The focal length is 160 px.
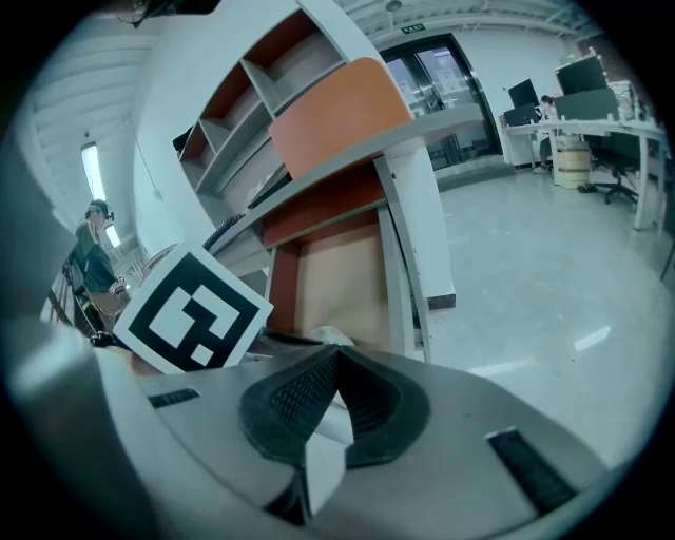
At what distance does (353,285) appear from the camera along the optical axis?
23.0 cm

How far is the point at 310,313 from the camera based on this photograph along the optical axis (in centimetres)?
26.0

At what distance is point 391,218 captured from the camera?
170 millimetres

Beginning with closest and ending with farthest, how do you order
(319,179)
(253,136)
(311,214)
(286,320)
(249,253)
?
(319,179) → (311,214) → (286,320) → (249,253) → (253,136)

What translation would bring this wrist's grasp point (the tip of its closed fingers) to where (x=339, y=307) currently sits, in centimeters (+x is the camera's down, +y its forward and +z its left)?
(1.1, 12.7, -0.9)

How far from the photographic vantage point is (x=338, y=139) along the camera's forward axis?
0.434 ft

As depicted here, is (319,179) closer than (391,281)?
Yes

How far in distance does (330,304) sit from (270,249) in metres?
0.146

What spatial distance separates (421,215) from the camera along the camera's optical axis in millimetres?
515

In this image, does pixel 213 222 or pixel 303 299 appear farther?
pixel 213 222

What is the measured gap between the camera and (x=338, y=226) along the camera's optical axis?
25.7 centimetres

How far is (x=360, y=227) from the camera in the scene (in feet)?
0.816

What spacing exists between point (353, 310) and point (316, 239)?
0.147 metres

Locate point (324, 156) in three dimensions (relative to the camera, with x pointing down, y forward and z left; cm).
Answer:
(-11.5, 14.7, 1.4)

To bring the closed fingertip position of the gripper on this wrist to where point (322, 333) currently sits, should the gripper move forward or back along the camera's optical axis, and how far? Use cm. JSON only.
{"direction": "forward", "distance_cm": 7.9}

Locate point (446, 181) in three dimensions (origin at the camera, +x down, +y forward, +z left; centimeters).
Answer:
(-138.3, 212.5, -180.4)

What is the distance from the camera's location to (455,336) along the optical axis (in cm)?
58.8

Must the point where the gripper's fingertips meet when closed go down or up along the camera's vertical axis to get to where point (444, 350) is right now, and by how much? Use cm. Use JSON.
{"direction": "down", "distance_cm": 33.2}

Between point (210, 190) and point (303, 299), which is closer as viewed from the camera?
point (303, 299)

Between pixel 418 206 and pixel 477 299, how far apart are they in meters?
0.596

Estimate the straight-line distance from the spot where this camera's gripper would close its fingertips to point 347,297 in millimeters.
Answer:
126

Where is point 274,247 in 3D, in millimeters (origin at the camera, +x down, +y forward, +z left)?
(-31, 261, 109)

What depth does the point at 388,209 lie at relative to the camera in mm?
167

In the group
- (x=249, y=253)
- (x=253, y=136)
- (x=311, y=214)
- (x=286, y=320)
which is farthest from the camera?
(x=253, y=136)

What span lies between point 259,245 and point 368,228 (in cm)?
19.1

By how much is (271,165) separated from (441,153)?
9.662 feet
